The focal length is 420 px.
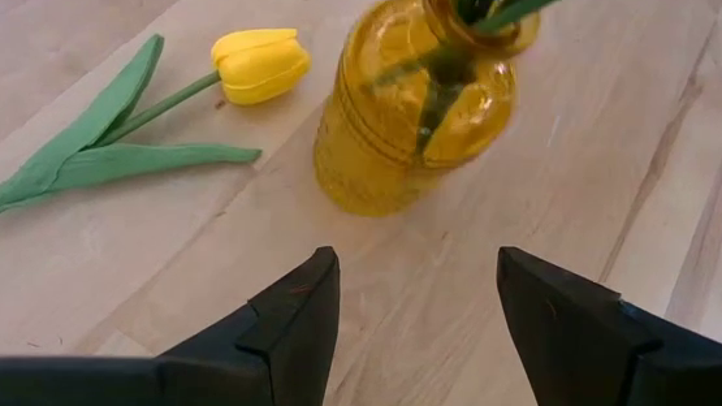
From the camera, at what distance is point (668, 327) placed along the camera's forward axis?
0.062 metres

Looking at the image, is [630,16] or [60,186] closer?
[60,186]

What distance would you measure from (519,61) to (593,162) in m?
0.080

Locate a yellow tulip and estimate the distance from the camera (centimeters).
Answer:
(260, 65), 19.7 centimeters

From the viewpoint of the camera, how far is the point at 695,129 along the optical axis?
28.6 centimetres

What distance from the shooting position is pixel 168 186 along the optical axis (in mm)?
202

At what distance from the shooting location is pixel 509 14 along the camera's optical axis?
0.323 feet

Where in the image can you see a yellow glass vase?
(406,108)

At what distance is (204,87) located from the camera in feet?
0.662

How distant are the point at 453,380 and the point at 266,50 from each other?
18.2 centimetres

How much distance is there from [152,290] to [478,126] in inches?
6.06

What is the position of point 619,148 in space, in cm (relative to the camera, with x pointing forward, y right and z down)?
(26.6, 16.9, -3.5)

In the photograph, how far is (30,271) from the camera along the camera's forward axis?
18.1cm

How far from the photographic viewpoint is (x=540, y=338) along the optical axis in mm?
82

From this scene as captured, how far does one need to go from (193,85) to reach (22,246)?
0.099 meters

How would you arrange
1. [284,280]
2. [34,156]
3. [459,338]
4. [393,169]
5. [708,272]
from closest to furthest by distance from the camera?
[284,280], [393,169], [34,156], [459,338], [708,272]

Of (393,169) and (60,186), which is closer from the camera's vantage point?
(393,169)

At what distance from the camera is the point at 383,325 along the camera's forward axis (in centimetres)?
20.6

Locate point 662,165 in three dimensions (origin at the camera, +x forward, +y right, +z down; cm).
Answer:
(27.1, 20.1, -2.5)
